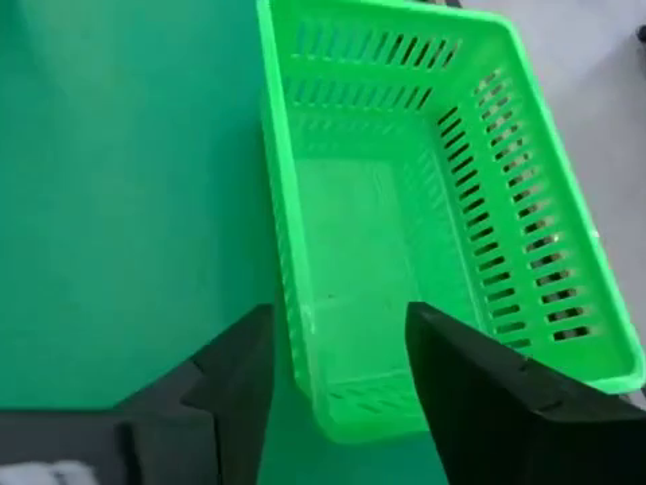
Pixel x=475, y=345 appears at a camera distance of 0.081m.
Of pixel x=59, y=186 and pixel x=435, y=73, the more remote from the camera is pixel x=435, y=73.
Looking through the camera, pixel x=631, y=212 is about 1.585m away.
